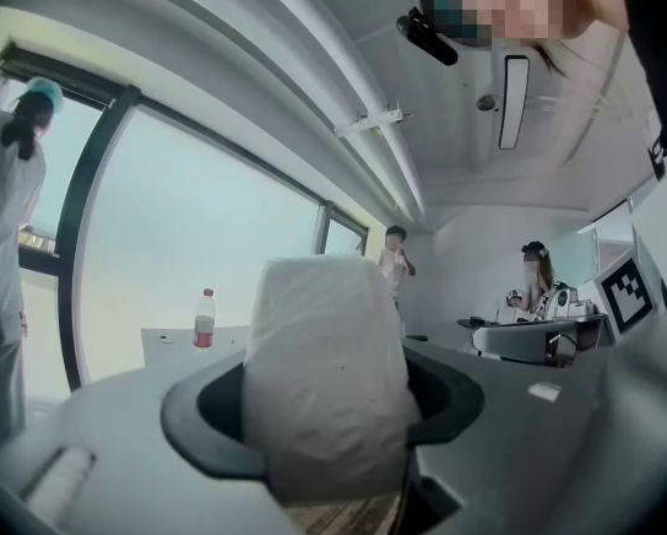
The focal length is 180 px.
> What is the direct line distance between the spot at (276, 195) and the spot at (226, 163)?
(A) 857 millimeters
(B) 450 millimeters
B
> Depth to the spot at (199, 144), please.
(A) 790 millimeters
(B) 1295 millimeters
A
> What depth would a depth sensor at the camera report for the spot at (472, 140)?
(A) 2819 millimeters
(B) 1983 millimeters
B
> Depth of the spot at (464, 221) from the viewer?
(A) 1363 millimeters
(B) 2604 millimeters
B
